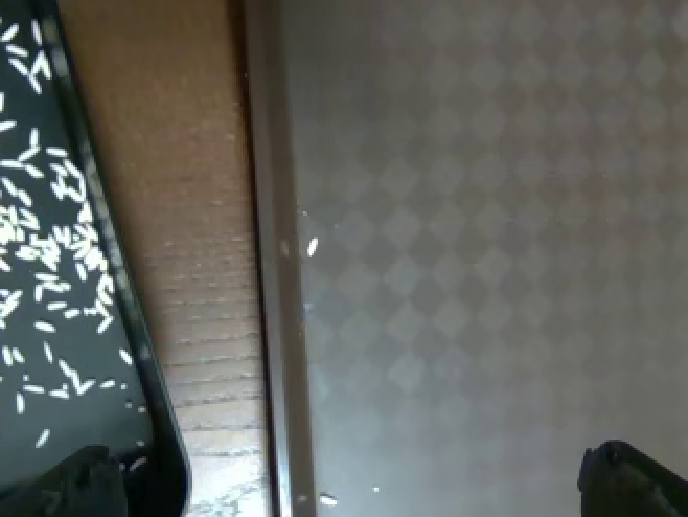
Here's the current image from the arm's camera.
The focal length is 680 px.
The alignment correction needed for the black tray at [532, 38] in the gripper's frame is 7 cm right and 3 cm up.
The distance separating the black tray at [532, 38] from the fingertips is 20 cm.
